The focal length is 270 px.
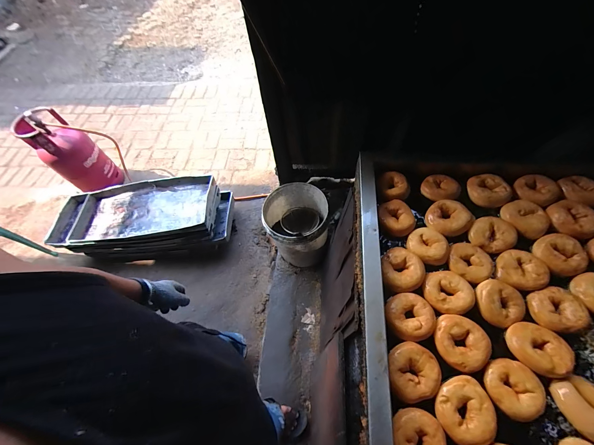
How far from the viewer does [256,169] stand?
6.772 feet

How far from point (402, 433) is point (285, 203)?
107.8cm

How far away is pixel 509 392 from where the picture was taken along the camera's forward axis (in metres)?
0.511

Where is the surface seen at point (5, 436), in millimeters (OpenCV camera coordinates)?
(-137, 101, 126)

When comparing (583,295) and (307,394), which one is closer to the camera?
(583,295)

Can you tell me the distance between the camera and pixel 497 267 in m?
0.646

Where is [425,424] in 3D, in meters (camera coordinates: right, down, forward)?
(0.236, 0.373, 0.494)

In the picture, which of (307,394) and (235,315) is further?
(235,315)

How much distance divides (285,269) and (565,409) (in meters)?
1.106

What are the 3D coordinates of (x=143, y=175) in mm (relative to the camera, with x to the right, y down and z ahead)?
(-1237, -382, 2161)

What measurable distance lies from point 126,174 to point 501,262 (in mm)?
2303

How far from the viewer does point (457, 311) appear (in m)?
0.594

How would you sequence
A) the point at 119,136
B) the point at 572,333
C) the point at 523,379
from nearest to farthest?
1. the point at 523,379
2. the point at 572,333
3. the point at 119,136

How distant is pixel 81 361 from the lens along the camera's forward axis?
162 millimetres

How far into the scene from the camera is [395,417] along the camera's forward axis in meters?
0.514

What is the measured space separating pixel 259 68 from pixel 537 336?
1.026m

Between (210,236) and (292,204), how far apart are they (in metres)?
0.505

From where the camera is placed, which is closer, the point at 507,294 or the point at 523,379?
the point at 523,379

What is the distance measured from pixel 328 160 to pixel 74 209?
166.9 cm

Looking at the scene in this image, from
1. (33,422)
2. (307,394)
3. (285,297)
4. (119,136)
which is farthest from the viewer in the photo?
(119,136)

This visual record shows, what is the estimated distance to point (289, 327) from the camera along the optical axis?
1316mm

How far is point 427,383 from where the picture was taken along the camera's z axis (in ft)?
1.737

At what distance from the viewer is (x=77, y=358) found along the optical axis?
162 mm
